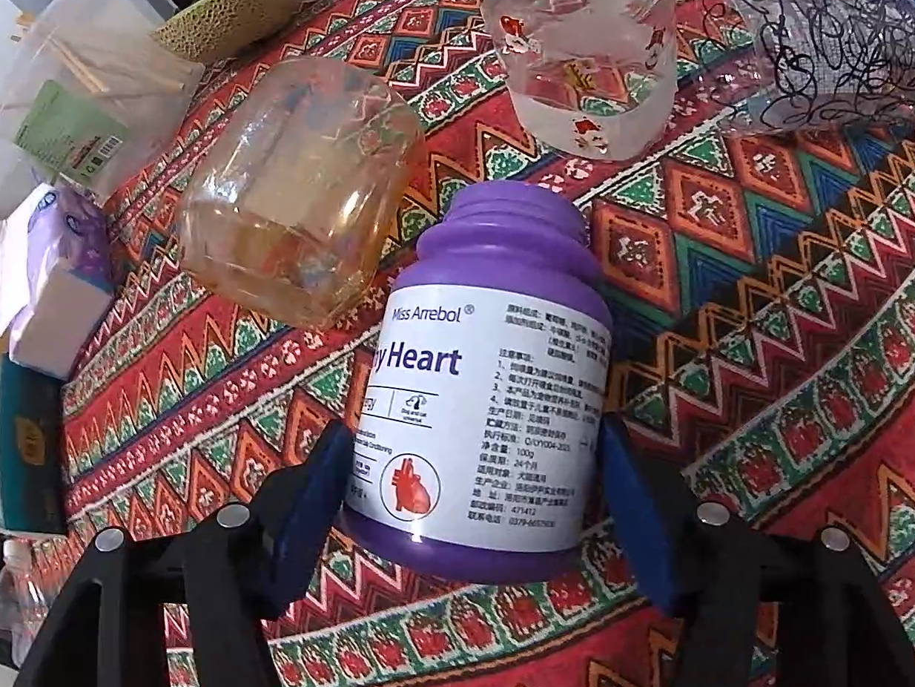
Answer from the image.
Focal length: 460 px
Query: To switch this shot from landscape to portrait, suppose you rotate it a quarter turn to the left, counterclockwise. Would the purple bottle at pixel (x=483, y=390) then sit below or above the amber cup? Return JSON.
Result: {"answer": "above"}
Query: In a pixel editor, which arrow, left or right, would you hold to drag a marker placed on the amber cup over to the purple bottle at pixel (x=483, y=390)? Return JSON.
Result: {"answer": "right"}
